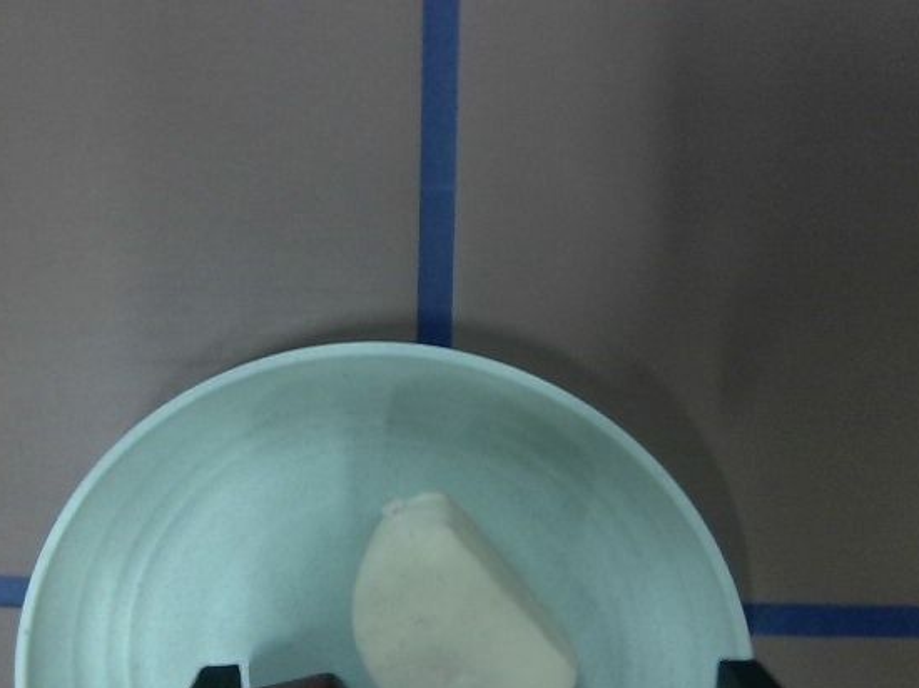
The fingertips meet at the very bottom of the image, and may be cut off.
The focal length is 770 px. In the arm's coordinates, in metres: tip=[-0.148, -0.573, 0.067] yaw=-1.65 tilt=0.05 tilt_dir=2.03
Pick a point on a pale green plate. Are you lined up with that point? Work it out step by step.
Pale green plate: pixel (206, 543)
Going straight down, the gripper lands at: (467, 587)
Error right in the picture ≈ -0.076 m
Error up in the picture ≈ 0.008 m
Picture right, in the arm's axes = (cos(yaw), sin(yaw)) = (cos(-1.65), sin(-1.65)) = (-0.079, -0.997)
Picture up, in the arm's axes = (-sin(yaw), cos(yaw)) = (0.997, -0.079)
Move = error right * picture right + error up * picture up = -0.076 * (-0.079, -0.997) + 0.008 * (0.997, -0.079) = (0.014, 0.075) m
Target = tip + move = (-0.148, -0.573) + (0.014, 0.075) = (-0.134, -0.498) m
Length of the move = sqrt(0.014^2 + 0.075^2) = 0.076 m
Lined up (within 0.02 m)? 0.076 >= 0.02, so no
